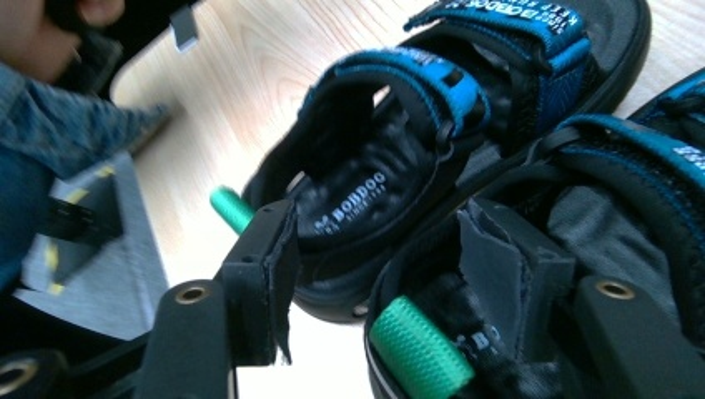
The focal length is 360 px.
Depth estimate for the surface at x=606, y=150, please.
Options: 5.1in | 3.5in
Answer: 3.5in
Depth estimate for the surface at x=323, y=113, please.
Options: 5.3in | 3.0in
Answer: 5.3in
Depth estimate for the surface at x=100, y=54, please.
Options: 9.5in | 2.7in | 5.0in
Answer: 9.5in
